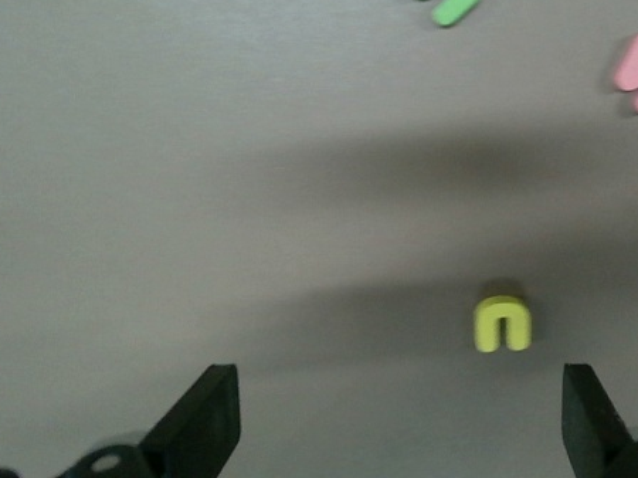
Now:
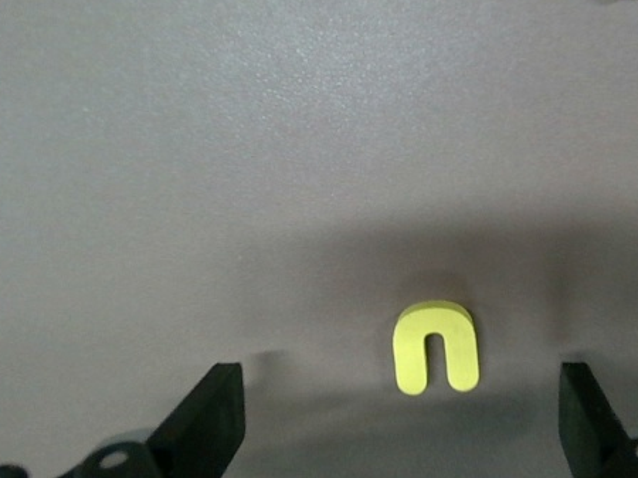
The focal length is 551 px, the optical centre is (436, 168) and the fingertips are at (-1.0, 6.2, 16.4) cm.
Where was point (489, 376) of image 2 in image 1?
[535, 341]
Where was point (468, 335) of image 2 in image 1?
[526, 319]
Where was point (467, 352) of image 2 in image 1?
[524, 328]
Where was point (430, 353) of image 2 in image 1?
[502, 328]
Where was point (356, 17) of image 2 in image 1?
[461, 113]
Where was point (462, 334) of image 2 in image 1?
[522, 318]
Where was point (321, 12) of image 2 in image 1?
[433, 106]
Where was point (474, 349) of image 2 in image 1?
[529, 327]
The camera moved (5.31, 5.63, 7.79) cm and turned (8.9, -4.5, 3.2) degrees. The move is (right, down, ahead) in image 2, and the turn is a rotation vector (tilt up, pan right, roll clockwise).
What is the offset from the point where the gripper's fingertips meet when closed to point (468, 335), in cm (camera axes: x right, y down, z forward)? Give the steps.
Match in image 1: (526, 319)
Lens distortion: small
With the camera's turn undone = (526, 319) rotated by (-8.9, 4.5, -3.2) degrees = (589, 412)
Shift in x = 589 - 468 = 121 px
Pixels from centre = 589 - 436 = 153 px
Depth = (focal length * move right - pixels from centre * move ahead) / shift = (551 * 5.31 - 153 * 7.79) / 121 = (2925.81 - 1191.87) / 121 = 1733.94 / 121 = 14.3 cm
Right of the camera = (x - centre x) * depth / focal length = (468 - 436) * 14.3 / 551 = 0.8 cm
Down from the camera = (y - centre y) * depth / focal length = (335 - 168) * 14.3 / 551 = 4.3 cm
Offset = (right, down, depth) - fingertips = (0.8, 4.3, 14.3) - (-1.0, 6.2, 16.4) = (1.8, -1.9, -2.1) cm
If I closed now, would that point be between the fingertips? no
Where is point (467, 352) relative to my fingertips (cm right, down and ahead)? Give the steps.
Match in image 1: (524, 328)
Lens distortion: small
With the camera's turn undone = (524, 328) rotated by (-8.9, 4.5, -3.2) degrees = (588, 423)
Shift in x = 588 - 467 = 121 px
Pixels from centre = 588 - 436 = 152 px
Depth = (focal length * move right - pixels from centre * move ahead) / shift = (551 * 5.31 - 152 * 7.79) / 121 = (2925.81 - 1184.08) / 121 = 1741.73 / 121 = 14.4 cm
Right of the camera = (x - centre x) * depth / focal length = (467 - 436) * 14.4 / 551 = 0.8 cm
Down from the camera = (y - centre y) * depth / focal length = (352 - 168) * 14.4 / 551 = 4.8 cm
Offset = (right, down, depth) - fingertips = (0.8, 4.8, 14.4) - (-1.0, 6.2, 16.4) = (1.8, -1.4, -2.0) cm
If I closed now, would that point be between the fingertips? maybe
